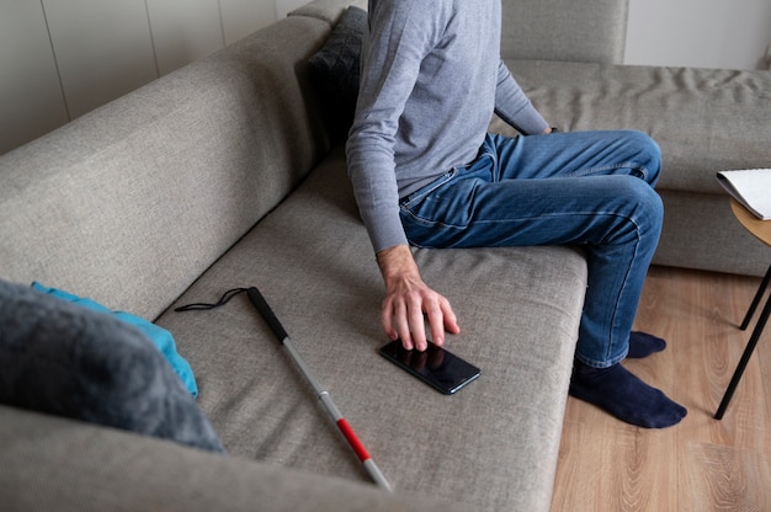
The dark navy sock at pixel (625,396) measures nine centimetres across.
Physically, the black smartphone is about sixteen centimetres in length.
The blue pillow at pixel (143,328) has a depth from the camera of one hundred seventy-three centimetres.
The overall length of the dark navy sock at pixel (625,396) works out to twenty-five centimetres.
